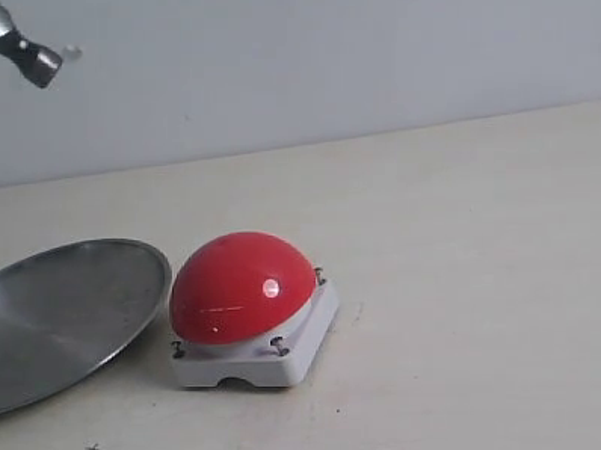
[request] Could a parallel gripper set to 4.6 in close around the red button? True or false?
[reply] true
